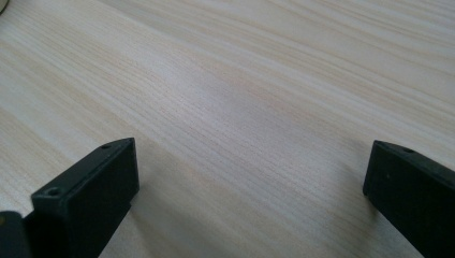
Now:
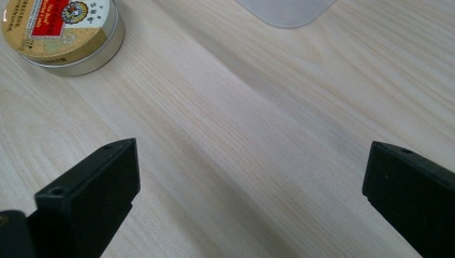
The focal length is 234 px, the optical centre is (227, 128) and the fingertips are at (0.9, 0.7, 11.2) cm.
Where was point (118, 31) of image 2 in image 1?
out of view
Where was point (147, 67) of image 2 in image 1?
[35, 26]
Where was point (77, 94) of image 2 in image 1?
out of view
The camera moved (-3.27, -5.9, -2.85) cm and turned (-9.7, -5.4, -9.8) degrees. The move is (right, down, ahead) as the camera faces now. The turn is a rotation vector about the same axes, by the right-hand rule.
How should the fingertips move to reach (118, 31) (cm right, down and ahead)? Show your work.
In image 1: out of view, so can't triangulate
Depth by eye ≈ 16.2 cm
Right of the camera = (x - centre x) × depth / focal length = (118 - 227) × 16.2 / 234 = -7.5 cm
Down from the camera = (y - centre y) × depth / focal length = (31 - 128) × 16.2 / 234 = -6.7 cm
Offset = (right, down, depth) - fingertips = (-7.5, -6.7, 16.2) - (0.9, 0.7, 11.2) = (-8.4, -7.4, 5.0) cm
Between the fingers? no
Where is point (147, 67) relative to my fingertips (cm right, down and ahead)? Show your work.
In image 1: (35, 26)
Lens distortion: small
With the camera's turn undone = (35, 26) rotated by (9.7, 5.4, 9.8) degrees = (76, -48)
Parallax in y = -48 - 67 = -115 px
Pixels from centre = -48 - 128 = -176 px
Depth = (focal length × move down - pixels from centre × move ahead) / parallax = (234 × (-5.9) - (-176) × (-2.85)) / (-115) = (-1380.6 - 501.6) / (-115) = -1882.2 / (-115) = 16.4 cm
Right of the camera = (x - centre x) × depth / focal length = (147 - 227) × 16.4 / 234 = -5.6 cm
Down from the camera = (y - centre y) × depth / focal length = (67 - 128) × 16.4 / 234 = -4.3 cm
Offset = (right, down, depth) - fingertips = (-5.6, -4.3, 16.4) - (0.9, 0.7, 11.2) = (-6.5, -5.0, 5.2) cm
Between the fingers? no
